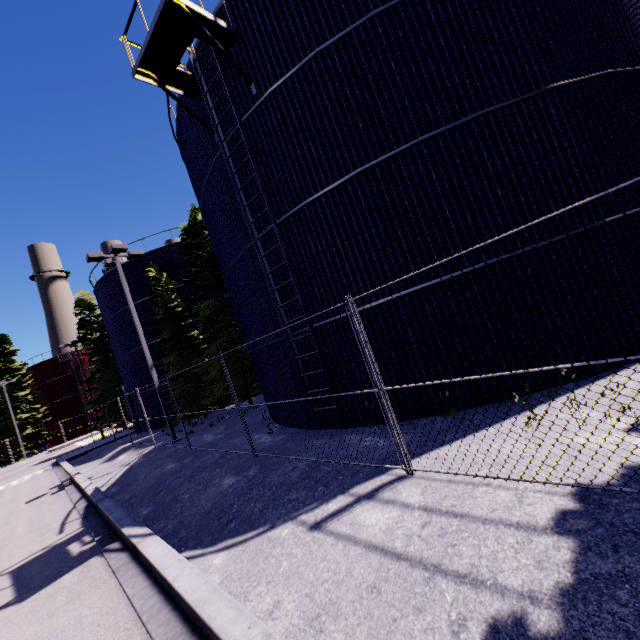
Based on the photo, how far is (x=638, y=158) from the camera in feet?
23.0

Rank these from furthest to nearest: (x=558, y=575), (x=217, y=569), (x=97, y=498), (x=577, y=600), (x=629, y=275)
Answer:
1. (x=97, y=498)
2. (x=629, y=275)
3. (x=217, y=569)
4. (x=558, y=575)
5. (x=577, y=600)

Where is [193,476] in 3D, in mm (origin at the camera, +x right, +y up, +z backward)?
(-3857, -4772, -9758)

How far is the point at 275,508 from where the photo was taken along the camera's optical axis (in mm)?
6086

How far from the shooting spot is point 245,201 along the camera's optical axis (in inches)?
364

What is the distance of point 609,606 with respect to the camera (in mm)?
2547

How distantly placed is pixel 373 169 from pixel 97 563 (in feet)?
33.3

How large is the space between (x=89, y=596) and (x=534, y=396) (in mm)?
8907

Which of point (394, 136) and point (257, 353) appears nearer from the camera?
point (394, 136)

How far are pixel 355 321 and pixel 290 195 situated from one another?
4.82 m

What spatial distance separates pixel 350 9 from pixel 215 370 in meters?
16.3

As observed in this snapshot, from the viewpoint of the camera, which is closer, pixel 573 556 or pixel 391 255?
pixel 573 556

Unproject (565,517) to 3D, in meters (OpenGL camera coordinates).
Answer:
(2.63, -2.12, -3.43)

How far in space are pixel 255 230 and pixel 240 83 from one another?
13.3ft

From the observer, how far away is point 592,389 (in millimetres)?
6098

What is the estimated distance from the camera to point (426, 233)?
7.24 metres

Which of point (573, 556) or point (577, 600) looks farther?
point (573, 556)

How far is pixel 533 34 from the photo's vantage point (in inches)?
273

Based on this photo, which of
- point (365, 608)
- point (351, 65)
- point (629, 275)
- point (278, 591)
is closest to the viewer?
point (365, 608)

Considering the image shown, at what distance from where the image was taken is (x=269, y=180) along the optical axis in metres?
8.93

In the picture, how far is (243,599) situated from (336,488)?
6.99ft

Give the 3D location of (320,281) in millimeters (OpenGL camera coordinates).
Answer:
(13, 1024, -8508)

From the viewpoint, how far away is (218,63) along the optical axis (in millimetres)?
8742
